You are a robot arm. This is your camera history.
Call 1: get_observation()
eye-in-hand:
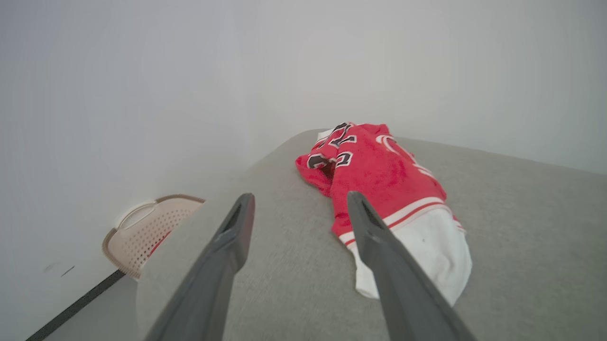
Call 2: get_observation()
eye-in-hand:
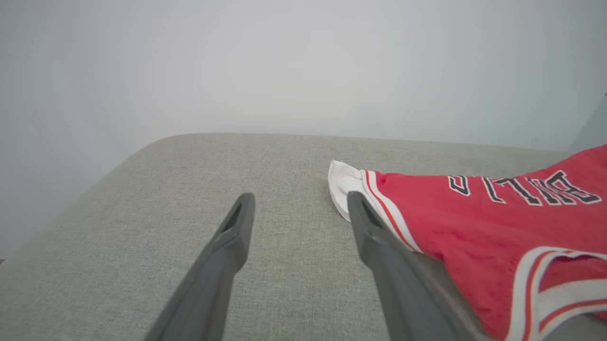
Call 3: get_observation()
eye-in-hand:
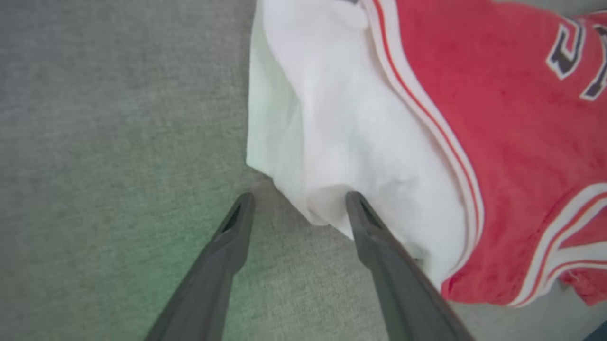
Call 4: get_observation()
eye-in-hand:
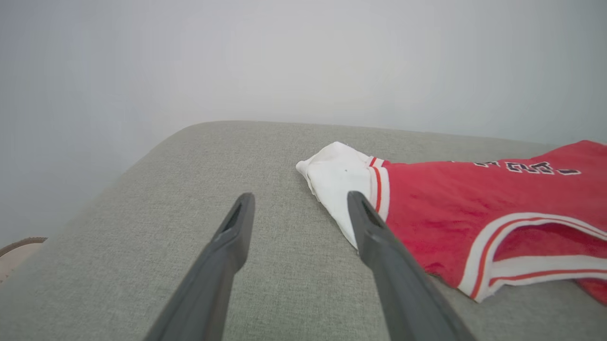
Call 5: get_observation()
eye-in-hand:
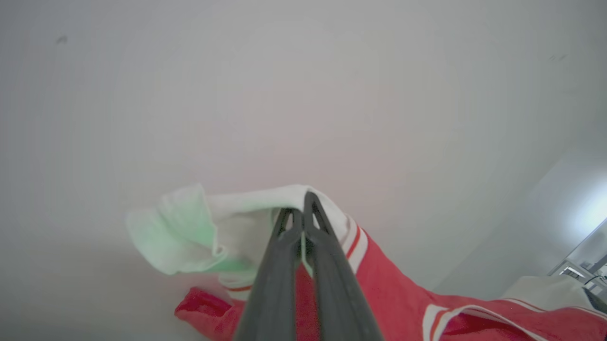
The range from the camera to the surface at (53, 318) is 11 inches.
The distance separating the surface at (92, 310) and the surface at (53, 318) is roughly 2 inches.
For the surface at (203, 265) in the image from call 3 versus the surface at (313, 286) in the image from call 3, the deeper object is the surface at (313, 286) in the image from call 3.
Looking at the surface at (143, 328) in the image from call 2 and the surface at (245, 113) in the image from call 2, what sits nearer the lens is the surface at (143, 328) in the image from call 2.
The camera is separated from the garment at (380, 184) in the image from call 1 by 11 inches.
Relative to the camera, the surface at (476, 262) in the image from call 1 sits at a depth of 9 inches.
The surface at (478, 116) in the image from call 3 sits 5 inches from the camera.
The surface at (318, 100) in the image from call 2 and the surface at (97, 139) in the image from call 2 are 24 inches apart.
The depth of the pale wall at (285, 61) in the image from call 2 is 20 inches.
